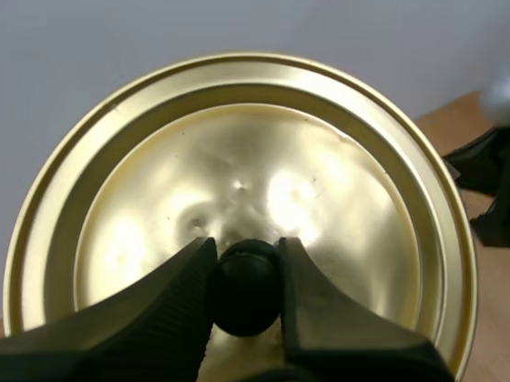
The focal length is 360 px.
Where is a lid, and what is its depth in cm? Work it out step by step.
Pixel: (229, 147)
Edges: (34, 183), (467, 225)
Span in pixels = sqrt((467 - 34)^2 + (225 - 183)^2) = 435 px
True span ≈ 15.9 cm
Distance = focal length * true span / span in pixels = 360 * 15.9 / 435 = 13.2 cm
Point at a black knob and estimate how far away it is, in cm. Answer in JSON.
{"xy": [244, 286], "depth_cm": 11.2}
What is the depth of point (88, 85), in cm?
29.4
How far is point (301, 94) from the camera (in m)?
0.143
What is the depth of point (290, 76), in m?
0.143
